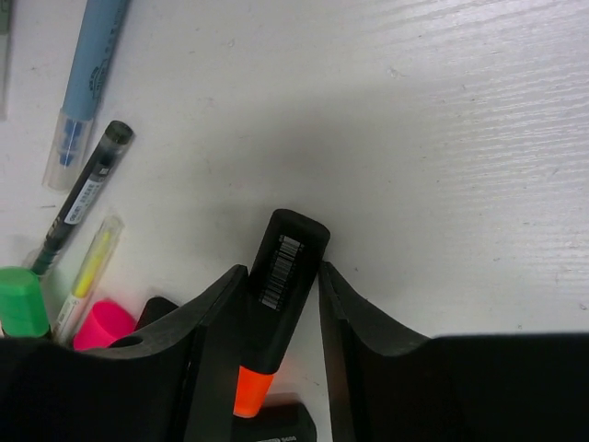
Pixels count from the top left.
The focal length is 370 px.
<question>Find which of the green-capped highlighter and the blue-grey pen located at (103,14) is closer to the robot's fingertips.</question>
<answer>The blue-grey pen.</answer>
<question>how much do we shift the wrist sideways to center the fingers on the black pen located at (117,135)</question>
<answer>67 millimeters to the left.</answer>
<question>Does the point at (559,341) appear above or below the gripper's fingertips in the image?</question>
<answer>Below.</answer>
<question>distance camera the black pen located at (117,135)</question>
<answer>147 millimeters.</answer>
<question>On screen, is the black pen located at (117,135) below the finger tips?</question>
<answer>No.</answer>
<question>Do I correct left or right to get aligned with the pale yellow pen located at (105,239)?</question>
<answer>Left.</answer>
